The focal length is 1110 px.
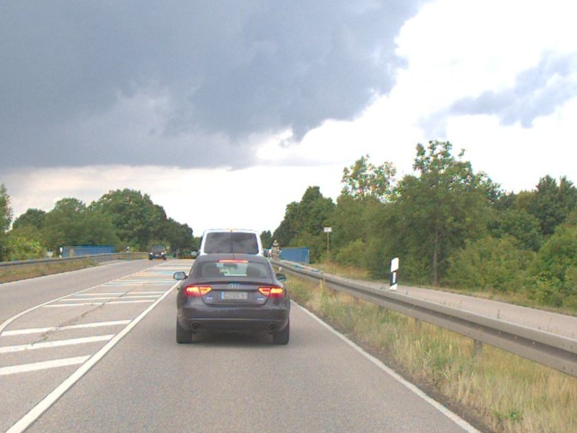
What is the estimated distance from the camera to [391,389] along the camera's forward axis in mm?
12067

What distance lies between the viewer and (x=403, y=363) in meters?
14.5

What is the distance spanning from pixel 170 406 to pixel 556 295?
23366 mm

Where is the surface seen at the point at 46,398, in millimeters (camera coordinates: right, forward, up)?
(-2404, 10875, -1721)

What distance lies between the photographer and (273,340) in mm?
17996

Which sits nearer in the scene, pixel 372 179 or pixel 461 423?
pixel 461 423

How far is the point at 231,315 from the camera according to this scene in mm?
16801

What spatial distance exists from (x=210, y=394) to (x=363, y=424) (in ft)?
7.37

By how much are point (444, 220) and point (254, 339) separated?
29.3 m

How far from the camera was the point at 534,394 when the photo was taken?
9834 millimetres

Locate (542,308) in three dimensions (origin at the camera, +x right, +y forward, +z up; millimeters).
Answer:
(6654, 29268, -2318)

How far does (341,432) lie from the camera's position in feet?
30.4

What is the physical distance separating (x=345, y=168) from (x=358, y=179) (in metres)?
1.71

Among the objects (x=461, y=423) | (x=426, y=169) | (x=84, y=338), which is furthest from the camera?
(x=426, y=169)

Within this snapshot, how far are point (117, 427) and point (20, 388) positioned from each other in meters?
2.67

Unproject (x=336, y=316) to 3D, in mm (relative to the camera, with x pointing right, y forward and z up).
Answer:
(1013, 23323, -1999)

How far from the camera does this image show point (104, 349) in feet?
53.6

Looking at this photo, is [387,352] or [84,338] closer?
[387,352]

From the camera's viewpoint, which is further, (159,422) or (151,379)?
(151,379)

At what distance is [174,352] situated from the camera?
52.6ft

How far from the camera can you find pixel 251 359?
15126 mm

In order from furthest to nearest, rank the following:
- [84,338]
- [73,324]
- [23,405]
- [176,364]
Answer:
1. [73,324]
2. [84,338]
3. [176,364]
4. [23,405]

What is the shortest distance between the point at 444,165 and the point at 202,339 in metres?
31.9
